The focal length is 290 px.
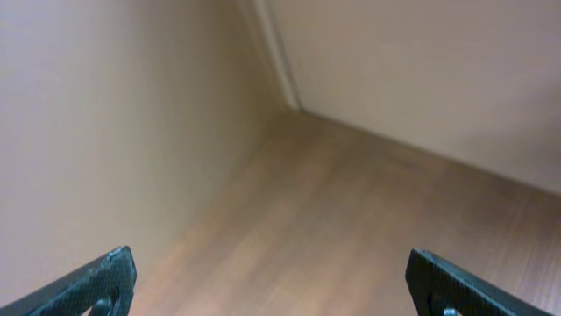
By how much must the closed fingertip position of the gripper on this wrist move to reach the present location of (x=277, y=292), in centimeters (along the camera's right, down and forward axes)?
(-0.1, 20.1, 39.8)

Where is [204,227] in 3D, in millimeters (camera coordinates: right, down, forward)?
(-161, 155, 625)

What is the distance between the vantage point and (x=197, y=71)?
0.521 meters

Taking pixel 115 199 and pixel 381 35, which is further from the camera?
pixel 115 199

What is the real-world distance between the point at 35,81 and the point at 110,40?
107mm

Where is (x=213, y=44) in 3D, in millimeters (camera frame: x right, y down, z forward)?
(-119, -209, 526)

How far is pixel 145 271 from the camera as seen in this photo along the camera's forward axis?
59.4 centimetres

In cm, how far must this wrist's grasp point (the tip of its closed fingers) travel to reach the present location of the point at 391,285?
42.3

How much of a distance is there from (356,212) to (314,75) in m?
0.306

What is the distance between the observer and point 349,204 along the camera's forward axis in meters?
0.546

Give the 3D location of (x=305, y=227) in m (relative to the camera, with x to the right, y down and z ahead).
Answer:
(0.053, 0.136, 0.547)

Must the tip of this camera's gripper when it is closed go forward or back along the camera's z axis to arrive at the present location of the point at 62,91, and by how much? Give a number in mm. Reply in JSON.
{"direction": "forward", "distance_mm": 283}

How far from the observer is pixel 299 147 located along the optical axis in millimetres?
671

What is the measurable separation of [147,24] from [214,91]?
17.0 centimetres

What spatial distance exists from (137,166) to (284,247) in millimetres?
305

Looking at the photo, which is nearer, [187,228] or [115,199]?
[115,199]

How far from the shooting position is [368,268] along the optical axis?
46.8cm

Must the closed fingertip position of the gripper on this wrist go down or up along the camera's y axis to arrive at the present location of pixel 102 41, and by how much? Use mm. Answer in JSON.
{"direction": "up", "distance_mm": 194}

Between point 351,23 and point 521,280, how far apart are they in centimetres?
45.9

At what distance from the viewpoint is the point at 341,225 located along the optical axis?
1.730 feet

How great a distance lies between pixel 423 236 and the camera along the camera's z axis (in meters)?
0.468

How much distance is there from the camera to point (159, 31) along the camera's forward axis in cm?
44.3

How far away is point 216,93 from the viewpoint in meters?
0.570

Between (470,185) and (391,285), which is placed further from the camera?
(470,185)

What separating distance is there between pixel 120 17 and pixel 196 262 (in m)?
0.454

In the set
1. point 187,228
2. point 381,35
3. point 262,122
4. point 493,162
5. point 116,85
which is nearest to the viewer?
point 116,85

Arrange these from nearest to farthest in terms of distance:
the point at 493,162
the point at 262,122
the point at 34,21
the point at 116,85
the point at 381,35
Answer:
the point at 34,21, the point at 116,85, the point at 381,35, the point at 493,162, the point at 262,122
